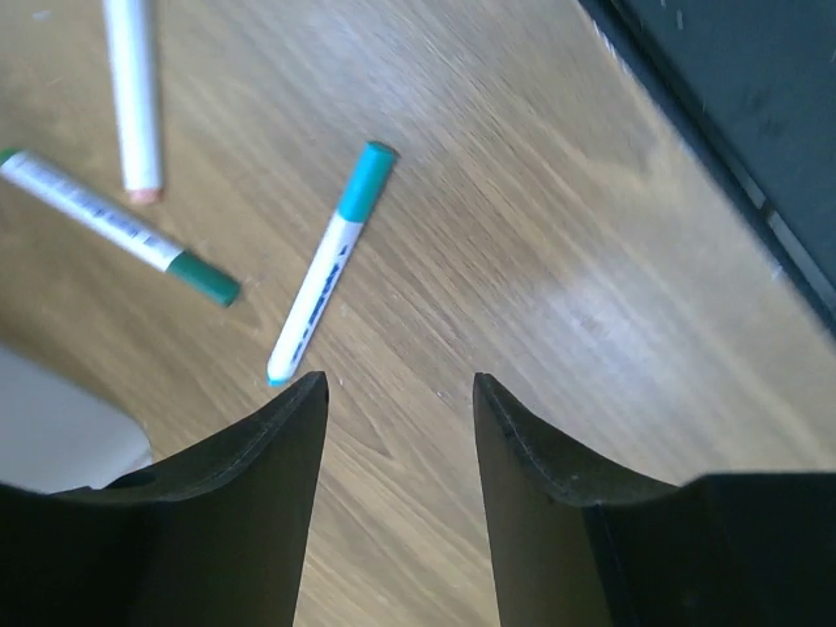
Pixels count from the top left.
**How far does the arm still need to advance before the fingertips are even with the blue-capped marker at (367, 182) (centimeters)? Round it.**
Close to 9 centimeters.

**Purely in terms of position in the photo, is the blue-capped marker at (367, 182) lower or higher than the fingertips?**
In the photo, the blue-capped marker at (367, 182) appears higher than the fingertips.

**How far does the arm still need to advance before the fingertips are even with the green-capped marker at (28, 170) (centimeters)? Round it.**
Close to 12 centimeters.

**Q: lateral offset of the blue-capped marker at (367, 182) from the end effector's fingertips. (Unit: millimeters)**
Close to 14 millimeters to the left.

